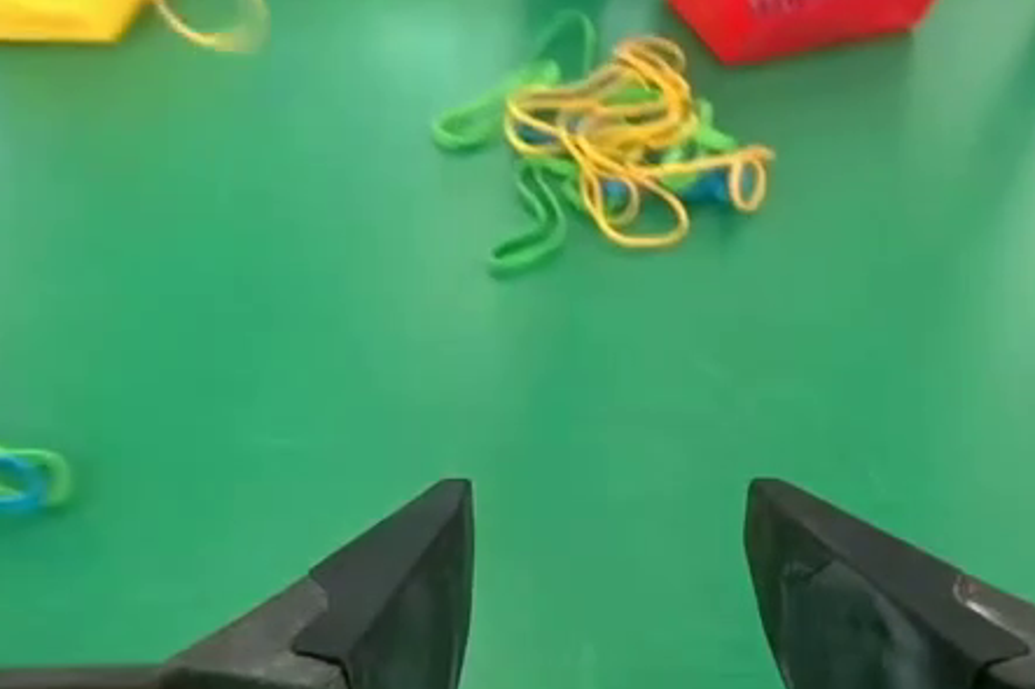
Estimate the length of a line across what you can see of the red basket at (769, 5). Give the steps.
Real size: about 13.7 cm
Opposite edges: (676, 10), (926, 10)
Size in the image = 926 - 676 = 250 px
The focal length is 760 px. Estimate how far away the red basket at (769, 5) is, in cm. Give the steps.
Depth = focal length * real size / size in the image = 760 * 13.7 / 250 = 41.6 cm
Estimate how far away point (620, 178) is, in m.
0.34
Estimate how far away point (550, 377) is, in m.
0.29
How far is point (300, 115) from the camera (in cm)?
39.4
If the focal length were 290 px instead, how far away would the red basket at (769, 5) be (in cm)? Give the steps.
Depth = focal length * real size / size in the image = 290 * 13.7 / 250 = 15.9 cm
